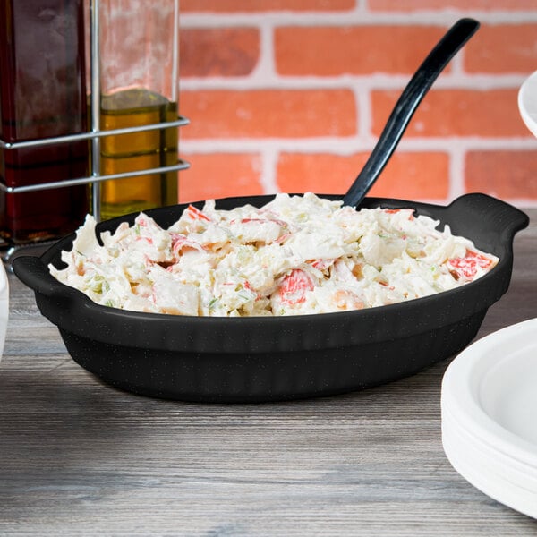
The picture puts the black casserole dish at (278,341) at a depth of 37 inches.
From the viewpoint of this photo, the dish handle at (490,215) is 44 inches away.
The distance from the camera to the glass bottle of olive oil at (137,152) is 51 inches.
